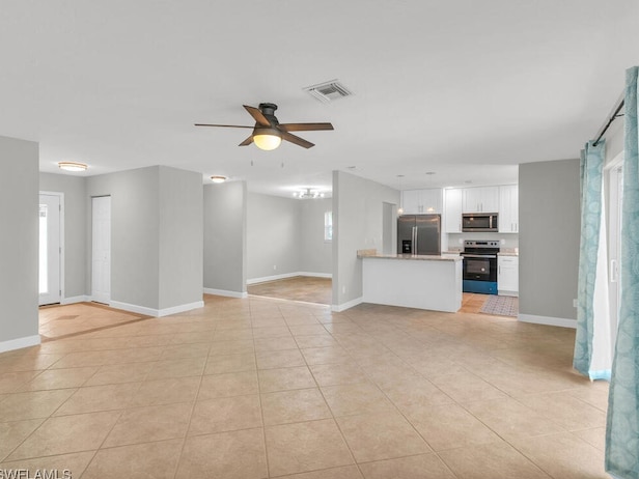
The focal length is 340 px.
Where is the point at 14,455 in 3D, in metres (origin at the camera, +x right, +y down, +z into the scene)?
(-1.94, 1.38, 2.16)

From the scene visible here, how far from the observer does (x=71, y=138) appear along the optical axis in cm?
417

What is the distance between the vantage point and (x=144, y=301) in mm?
5938

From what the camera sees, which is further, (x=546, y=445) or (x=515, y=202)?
(x=515, y=202)

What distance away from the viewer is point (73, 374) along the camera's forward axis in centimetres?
341

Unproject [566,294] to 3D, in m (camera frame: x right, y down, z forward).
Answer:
(3.80, 0.85, 5.12)

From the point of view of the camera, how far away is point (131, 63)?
2.32 m

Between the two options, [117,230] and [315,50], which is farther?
[117,230]

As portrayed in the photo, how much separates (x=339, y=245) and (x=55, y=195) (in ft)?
18.7

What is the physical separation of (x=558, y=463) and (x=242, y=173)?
6.07 m

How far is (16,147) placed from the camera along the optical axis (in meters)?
4.21

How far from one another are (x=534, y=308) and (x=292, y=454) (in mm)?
4834

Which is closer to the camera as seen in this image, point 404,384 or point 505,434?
point 505,434

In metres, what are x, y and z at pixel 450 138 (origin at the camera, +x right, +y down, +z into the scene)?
(1.58, -1.22, 4.05)

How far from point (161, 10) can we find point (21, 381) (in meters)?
3.59

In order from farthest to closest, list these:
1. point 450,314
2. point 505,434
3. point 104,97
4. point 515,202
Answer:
1. point 515,202
2. point 450,314
3. point 104,97
4. point 505,434

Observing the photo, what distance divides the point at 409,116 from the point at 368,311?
12.2ft

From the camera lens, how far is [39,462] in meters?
2.10

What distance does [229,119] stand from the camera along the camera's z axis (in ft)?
11.2

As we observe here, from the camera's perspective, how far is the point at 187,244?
246 inches

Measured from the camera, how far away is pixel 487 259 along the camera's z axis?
25.3 ft

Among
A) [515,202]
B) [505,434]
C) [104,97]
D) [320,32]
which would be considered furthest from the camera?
[515,202]

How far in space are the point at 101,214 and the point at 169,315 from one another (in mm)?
2834
